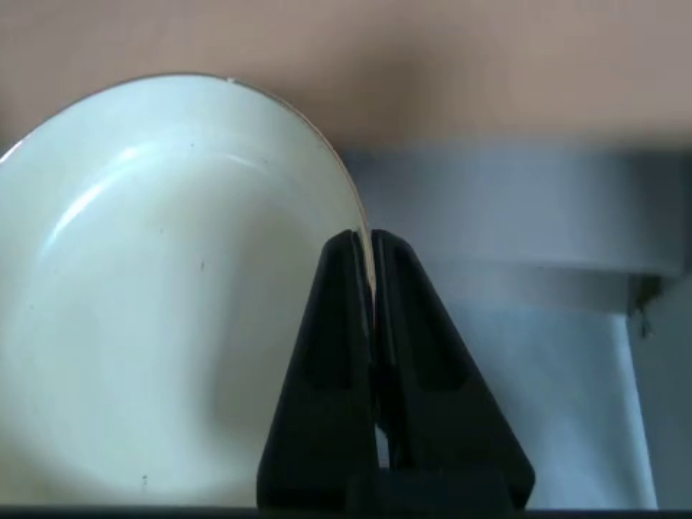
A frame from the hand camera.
For the spot at pixel (457,167) and the spot at pixel (327,111), how much farther from the camera is the first?
35.2 cm
nearer the camera? the spot at pixel (502,355) or the spot at pixel (620,32)
the spot at pixel (620,32)
Assess if the spot at pixel (544,348) is at a larger distance from the camera than the spot at pixel (509,209).
yes
Compute the norm of the vector from the spot at pixel (590,498) to the spot at pixel (620,32).
81.4 cm
How much distance lies between the spot at pixel (509,209) and the spot at pixel (544,348), point to point?
40.3 cm
